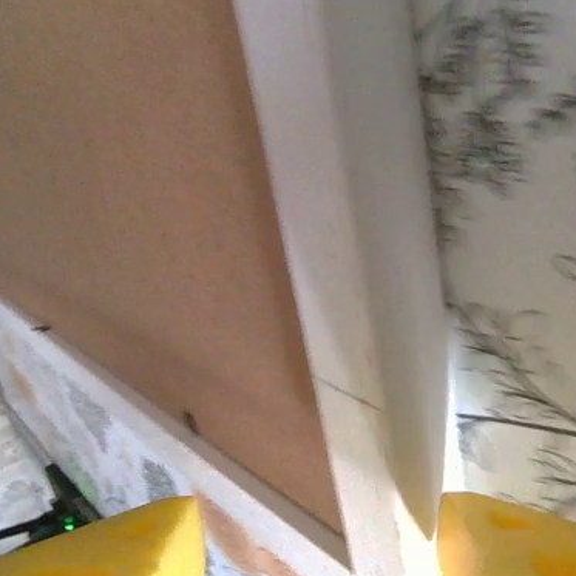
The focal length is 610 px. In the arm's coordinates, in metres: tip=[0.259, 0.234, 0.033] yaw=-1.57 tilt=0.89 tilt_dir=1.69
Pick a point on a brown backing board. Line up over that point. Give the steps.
Brown backing board: at (70, 50)
Spot straight below the gripper: (356, 497)
Error right in the picture ≈ -0.100 m
Error up in the picture ≈ 0.057 m
Picture right, in the arm's axes = (cos(yaw), sin(yaw)) = (cos(-1.57), sin(-1.57)) = (0.001, -1.000)
Picture up, in the arm's axes = (-sin(yaw), cos(yaw)) = (1.000, 0.001)
Move = error right × picture right + error up × picture up = -0.100 × (0.001, -1.000) + 0.057 × (1.000, 0.001) = (0.057, 0.100) m
New position = tip + move = (0.259, 0.234) + (0.057, 0.100) = (0.316, 0.334) m
Distance to move = √(0.057² + 0.100²) = 0.115 m
Lined up to begin with (within 0.02 m)? 0.115 ≥ 0.02, so no
